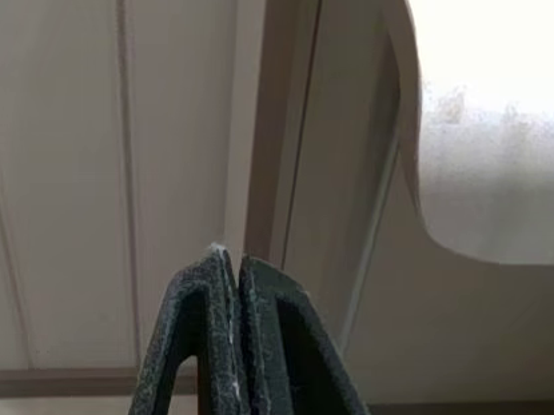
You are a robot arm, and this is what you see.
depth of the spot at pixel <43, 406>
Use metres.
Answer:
1.105
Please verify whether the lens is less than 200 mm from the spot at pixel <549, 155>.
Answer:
nope
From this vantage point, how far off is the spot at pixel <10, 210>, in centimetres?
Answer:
87.7
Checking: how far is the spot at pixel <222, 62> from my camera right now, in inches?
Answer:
30.2
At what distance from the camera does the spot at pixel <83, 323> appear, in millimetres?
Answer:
1041
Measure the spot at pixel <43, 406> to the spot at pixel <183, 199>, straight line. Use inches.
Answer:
15.9
